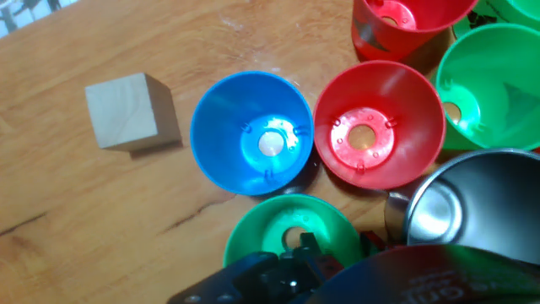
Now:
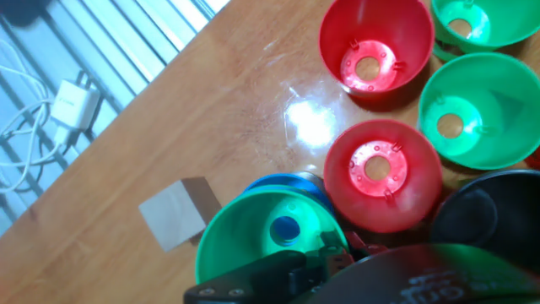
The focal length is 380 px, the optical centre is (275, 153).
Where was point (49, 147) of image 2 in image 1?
out of view
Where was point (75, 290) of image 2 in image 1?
out of view
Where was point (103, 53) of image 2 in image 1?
out of view
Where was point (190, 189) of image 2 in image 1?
[151, 88]
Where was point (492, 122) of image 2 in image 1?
[491, 121]
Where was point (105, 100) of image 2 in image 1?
out of view
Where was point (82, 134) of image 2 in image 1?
[44, 1]
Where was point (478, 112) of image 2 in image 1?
[480, 109]
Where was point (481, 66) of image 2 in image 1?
[510, 47]
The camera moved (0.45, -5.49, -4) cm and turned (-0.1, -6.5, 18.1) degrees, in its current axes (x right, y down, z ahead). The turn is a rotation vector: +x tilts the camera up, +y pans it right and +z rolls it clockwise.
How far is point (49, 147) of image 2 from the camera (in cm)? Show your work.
In image 1: out of view, so can't triangulate
Depth by eye ≈ 42.4 cm
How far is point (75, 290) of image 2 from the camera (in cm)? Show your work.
In image 1: out of view, so can't triangulate
Depth by eye ≈ 41.2 cm
